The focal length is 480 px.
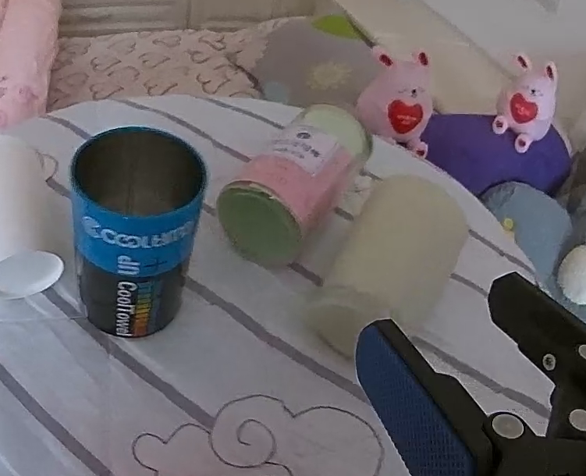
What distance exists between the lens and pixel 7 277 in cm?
24.8

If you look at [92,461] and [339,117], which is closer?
[92,461]

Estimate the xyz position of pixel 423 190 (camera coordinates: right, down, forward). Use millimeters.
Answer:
(85, -28, 303)

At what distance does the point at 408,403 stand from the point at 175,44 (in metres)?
1.480

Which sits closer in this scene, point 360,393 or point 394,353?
point 394,353

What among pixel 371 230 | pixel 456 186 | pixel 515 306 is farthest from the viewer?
pixel 456 186

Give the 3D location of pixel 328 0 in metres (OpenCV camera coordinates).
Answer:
(0.156, -0.784, 1.491)

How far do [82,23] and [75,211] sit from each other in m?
1.841

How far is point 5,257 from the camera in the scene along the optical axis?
22.5 cm

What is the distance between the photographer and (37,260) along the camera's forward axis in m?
0.247

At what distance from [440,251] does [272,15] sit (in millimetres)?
1904

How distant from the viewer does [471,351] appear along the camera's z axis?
31.7 centimetres

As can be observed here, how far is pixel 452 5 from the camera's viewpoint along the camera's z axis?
146.3cm

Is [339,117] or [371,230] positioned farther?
[339,117]

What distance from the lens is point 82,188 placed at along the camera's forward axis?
8.24 inches

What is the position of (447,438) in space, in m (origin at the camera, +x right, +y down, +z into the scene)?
(0.030, 0.036, 0.080)

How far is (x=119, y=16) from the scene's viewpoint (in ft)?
5.592

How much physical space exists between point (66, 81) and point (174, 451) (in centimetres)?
119.8

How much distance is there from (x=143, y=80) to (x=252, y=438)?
3.843 feet

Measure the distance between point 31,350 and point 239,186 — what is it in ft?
0.522

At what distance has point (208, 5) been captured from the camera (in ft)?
5.921

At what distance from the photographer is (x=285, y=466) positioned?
0.785 feet

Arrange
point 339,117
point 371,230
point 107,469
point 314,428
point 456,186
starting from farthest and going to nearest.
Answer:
point 456,186, point 339,117, point 371,230, point 314,428, point 107,469
